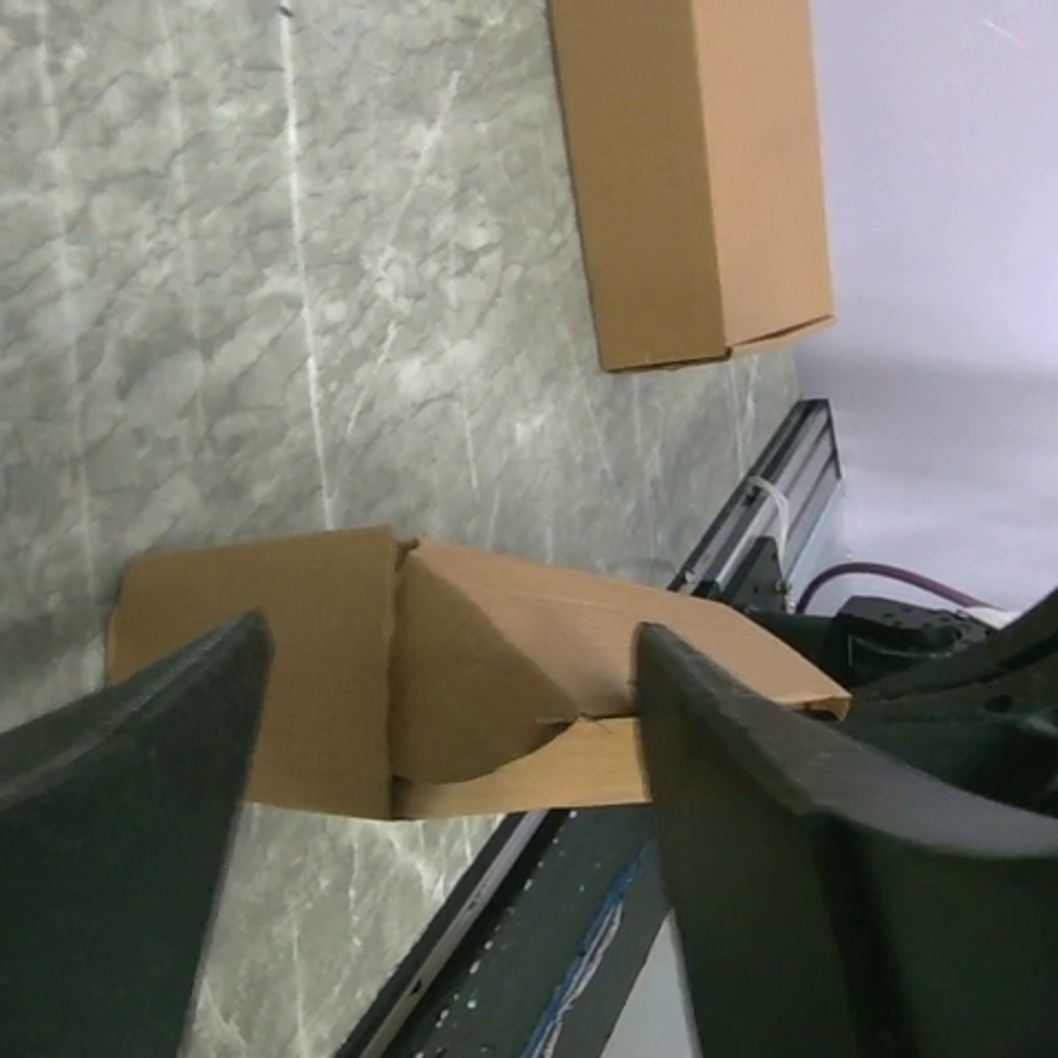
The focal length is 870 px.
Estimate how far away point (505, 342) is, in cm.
34.5
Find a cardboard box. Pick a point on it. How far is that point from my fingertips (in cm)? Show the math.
Where the fingertips would meet: at (445, 637), depth ~ 14.9 cm
Cardboard box: at (450, 682), depth ~ 16.0 cm
Forward = object depth - fingertip depth = 16.0 - 14.9 = 1.1 cm
Right of the fingertips ~ 0.1 cm
Down from the fingertips ~ 1.0 cm
Total distance = sqrt(forward**2 + right**2 + down**2) = sqrt(1.1**2 + 0.1**2 + 1.0**2) = 1.5 cm
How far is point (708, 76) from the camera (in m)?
0.35
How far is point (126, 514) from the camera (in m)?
0.21
